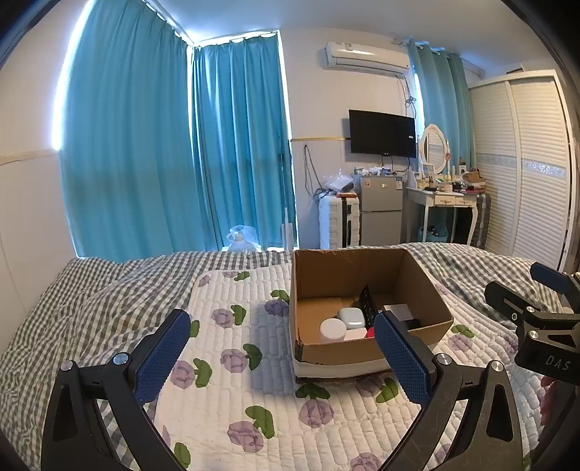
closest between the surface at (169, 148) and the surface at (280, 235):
surface at (169, 148)
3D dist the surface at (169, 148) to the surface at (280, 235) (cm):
138.5
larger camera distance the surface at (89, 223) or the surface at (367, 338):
surface at (89, 223)
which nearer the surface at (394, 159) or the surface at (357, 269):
surface at (357, 269)
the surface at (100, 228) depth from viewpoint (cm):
84.3
